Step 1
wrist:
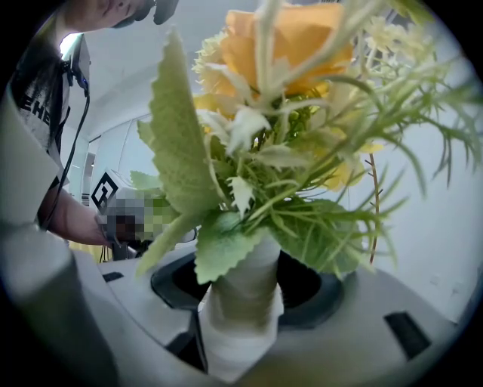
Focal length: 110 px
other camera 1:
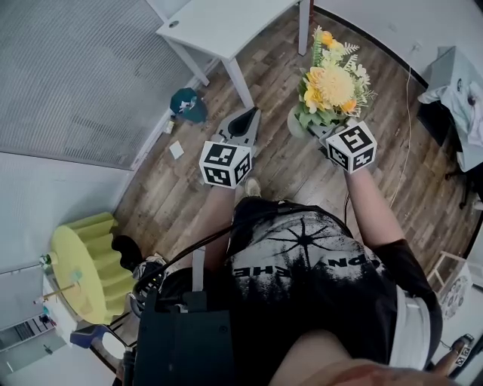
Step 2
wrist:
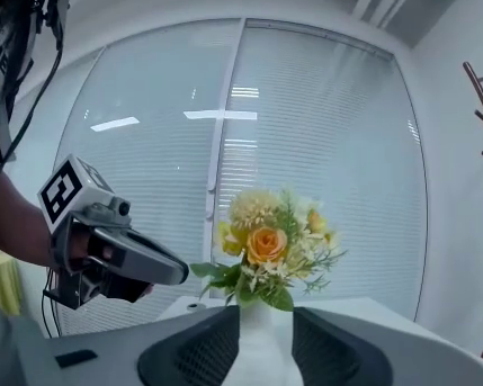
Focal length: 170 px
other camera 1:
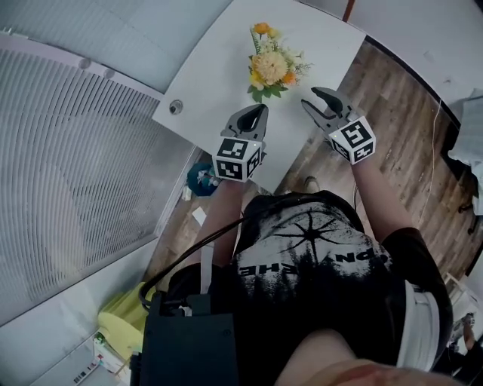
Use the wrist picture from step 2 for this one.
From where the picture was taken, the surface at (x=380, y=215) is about 58.4 cm away.
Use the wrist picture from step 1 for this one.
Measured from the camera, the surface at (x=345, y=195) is 106.6 cm away.
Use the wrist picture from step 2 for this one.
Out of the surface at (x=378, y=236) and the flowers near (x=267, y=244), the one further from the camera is the surface at (x=378, y=236).
